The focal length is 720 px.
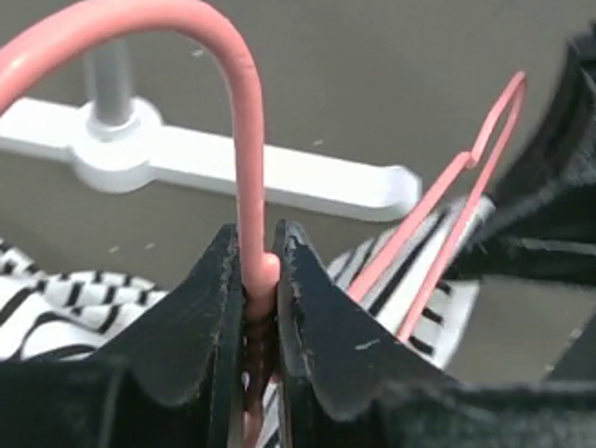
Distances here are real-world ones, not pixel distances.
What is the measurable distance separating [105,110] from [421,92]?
224 mm

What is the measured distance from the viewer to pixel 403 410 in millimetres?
34

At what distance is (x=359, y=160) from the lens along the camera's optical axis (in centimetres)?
46.9

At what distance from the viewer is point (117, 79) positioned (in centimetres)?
37.1

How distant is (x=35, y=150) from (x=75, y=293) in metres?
0.115

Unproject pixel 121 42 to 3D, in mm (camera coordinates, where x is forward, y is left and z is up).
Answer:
(356, 91, 93)

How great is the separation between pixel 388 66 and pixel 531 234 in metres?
0.231

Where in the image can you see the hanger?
(121, 24)

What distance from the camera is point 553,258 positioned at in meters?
0.314

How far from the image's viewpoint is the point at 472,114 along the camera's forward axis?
0.498 m

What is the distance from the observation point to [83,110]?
1.378 feet

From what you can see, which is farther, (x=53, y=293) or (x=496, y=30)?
(x=496, y=30)

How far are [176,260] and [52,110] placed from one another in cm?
12.2

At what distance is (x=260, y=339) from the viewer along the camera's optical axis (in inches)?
4.45

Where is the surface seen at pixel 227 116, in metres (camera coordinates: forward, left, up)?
(0.470, 0.047, 0.072)

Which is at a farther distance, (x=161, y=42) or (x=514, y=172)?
(x=161, y=42)

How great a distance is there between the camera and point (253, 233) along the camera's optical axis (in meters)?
0.125

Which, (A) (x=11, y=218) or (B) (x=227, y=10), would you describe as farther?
(B) (x=227, y=10)
